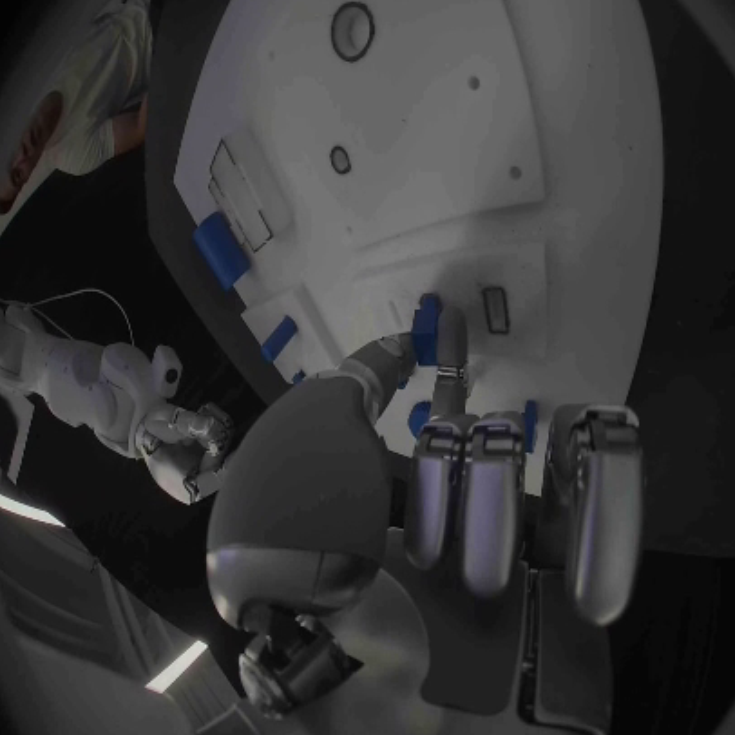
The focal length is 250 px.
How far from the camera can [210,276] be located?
0.286 meters

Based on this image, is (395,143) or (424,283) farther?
(424,283)

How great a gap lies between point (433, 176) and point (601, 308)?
89 millimetres

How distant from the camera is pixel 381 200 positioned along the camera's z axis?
10.7cm

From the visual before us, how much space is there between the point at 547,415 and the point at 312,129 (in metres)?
0.189

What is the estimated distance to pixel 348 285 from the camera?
0.537ft

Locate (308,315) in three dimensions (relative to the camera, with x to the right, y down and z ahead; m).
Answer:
(-0.047, -0.033, 0.194)

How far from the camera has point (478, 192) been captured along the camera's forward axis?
0.268ft

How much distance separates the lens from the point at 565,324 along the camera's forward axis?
94 millimetres

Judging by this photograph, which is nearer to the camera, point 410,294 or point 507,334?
point 507,334

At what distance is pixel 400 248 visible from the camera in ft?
0.413

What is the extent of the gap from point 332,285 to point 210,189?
121 mm

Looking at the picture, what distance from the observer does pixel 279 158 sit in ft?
0.421

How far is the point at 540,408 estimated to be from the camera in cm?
13.0

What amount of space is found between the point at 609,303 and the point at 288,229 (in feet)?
0.626

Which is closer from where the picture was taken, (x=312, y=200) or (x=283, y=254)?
(x=312, y=200)

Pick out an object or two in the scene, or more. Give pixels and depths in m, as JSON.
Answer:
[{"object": "board", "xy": [431, 118], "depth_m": 0.074}]

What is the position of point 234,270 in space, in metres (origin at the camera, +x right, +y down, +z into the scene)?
(-0.118, -0.069, 0.198)
